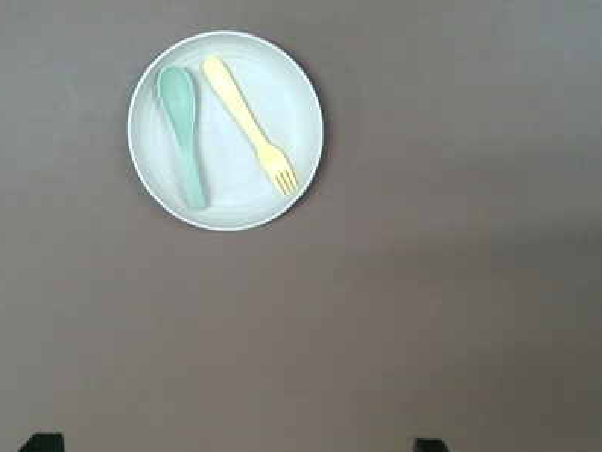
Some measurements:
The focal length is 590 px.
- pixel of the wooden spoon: Not visible
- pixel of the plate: 250,204
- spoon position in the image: 186,131
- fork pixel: 250,125
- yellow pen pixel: Yellow pen not found
